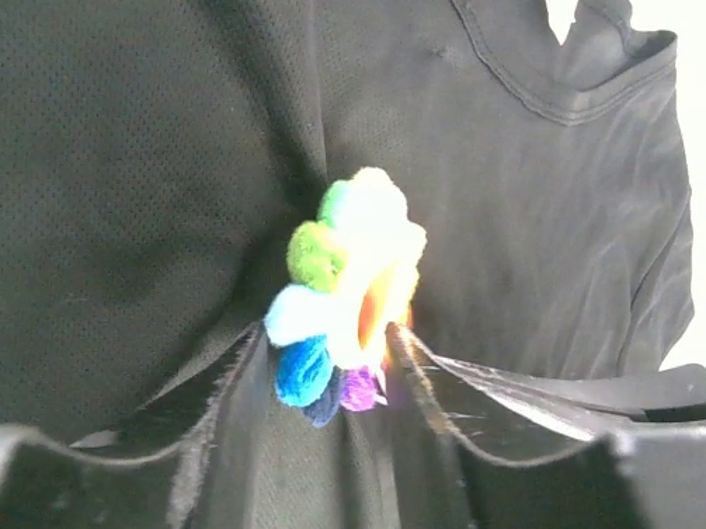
<question>What is the depth value of the surface at (x=254, y=27), in cm? No need to be exact. Leave out the unit.</question>
<answer>12</answer>
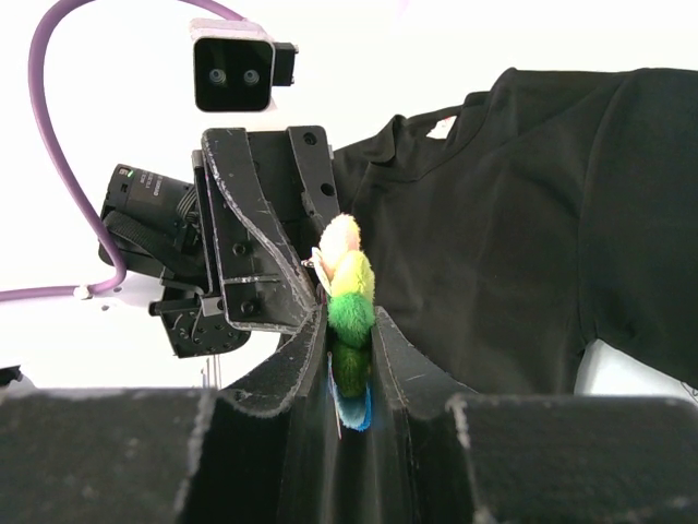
<question>What is the depth value of the surface at (x=149, y=306), in cm? No need to be exact. Leave out the unit.</question>
<answer>34</answer>
